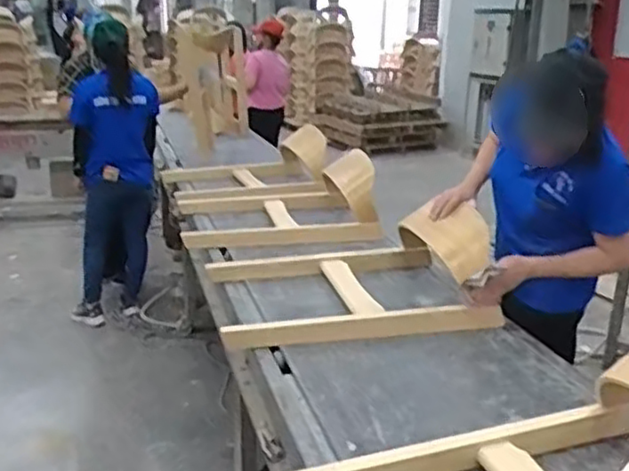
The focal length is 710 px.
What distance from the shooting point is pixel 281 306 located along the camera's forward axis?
2.06 meters

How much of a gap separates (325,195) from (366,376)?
3.961ft

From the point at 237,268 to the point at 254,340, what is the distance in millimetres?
370

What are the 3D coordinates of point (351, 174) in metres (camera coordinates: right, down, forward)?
(0.133, -0.217, 2.516)

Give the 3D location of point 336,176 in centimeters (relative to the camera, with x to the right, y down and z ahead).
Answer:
(8.1, -21.5, 257.5)

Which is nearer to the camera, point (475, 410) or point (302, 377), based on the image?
point (475, 410)

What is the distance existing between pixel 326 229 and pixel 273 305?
48.5 centimetres

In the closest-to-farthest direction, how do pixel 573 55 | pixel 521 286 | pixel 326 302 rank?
pixel 573 55
pixel 521 286
pixel 326 302

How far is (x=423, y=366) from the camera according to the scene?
159.7 centimetres

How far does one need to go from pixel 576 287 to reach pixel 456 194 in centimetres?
39.5

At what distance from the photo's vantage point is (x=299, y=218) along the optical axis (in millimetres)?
2796

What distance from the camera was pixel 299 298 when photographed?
206.3 cm

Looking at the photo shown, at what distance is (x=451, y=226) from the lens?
6.250ft

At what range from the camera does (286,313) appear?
202.8 cm

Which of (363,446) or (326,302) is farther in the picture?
(326,302)

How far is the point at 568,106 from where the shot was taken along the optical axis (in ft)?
5.15

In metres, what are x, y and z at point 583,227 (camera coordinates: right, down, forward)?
(0.659, -0.018, 1.748)

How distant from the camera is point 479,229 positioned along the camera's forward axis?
1.87 metres

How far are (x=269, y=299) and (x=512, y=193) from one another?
2.472 feet

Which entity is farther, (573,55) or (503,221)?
(503,221)

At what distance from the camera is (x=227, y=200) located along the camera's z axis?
2.77 metres

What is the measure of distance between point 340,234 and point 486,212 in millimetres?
661

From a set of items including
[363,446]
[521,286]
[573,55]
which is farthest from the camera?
[521,286]
